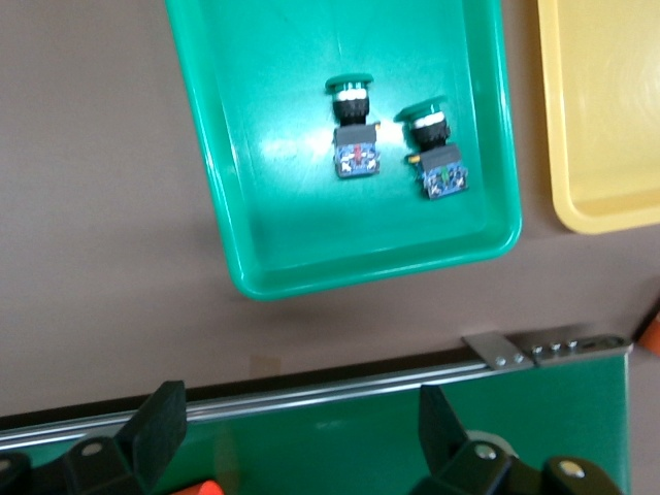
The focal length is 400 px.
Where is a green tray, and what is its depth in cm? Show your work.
Position in the image: (268, 206)
Endpoints: (201, 151), (510, 121)
Size in pixels = sqrt((510 - 201)^2 + (151 - 121)^2) = 310 px
Actual size: about 25.2 cm
Depth = focal length * actual size / size in pixels = 400 * 25.2 / 310 = 32.5 cm
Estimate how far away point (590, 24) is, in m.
0.330
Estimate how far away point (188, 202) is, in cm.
35.1
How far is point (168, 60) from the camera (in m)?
0.329
